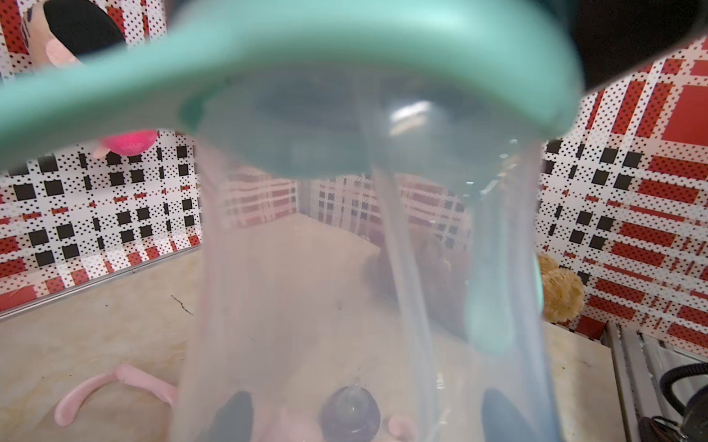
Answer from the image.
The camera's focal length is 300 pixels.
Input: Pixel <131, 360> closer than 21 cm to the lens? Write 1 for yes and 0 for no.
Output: 0
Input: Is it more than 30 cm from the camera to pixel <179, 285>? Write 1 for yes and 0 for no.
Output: 1
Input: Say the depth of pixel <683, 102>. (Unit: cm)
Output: The camera is 41.4 cm from pixel <683, 102>.
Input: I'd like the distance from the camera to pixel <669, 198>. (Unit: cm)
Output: Its depth is about 44.3 cm.
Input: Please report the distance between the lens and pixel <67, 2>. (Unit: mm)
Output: Approximately 368 mm.
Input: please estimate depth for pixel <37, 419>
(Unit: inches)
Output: Pixel <37, 419> sits about 11.9 in away.
